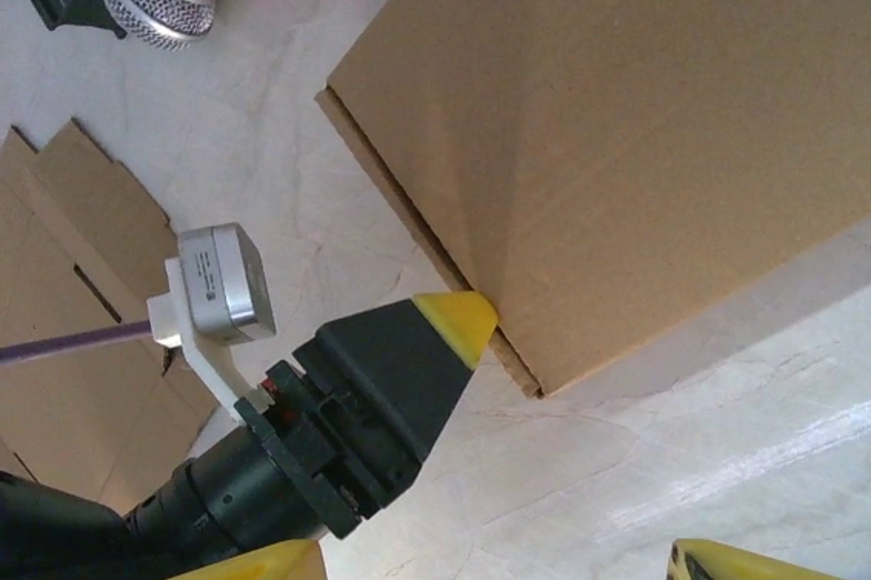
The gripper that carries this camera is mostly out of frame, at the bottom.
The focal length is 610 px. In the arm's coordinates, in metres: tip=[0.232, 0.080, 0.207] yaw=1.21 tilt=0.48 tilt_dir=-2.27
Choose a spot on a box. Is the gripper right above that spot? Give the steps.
Box: pixel (693, 126)
Spot straight below the gripper: (670, 329)
Gap right in the picture ≈ 0.001 m
Gap up in the picture ≈ 0.070 m
Picture right, in the arm's axes = (cos(yaw), sin(yaw)) = (cos(1.21), sin(1.21)) = (0.353, 0.936)
Picture up, in the arm's axes = (-sin(yaw), cos(yaw)) = (-0.936, 0.353)
Move = gap right · picture right + gap up · picture up = 0.001 · (0.353, 0.936) + 0.070 · (-0.936, 0.353) = (-0.065, 0.026) m
Target = tip + move = (0.232, 0.080) + (-0.065, 0.026) = (0.167, 0.106) m
Length of the move = √((-0.065)² + 0.026²) = 0.070 m
Lined up (within 0.02 m)? 0.070 ≥ 0.02, so no
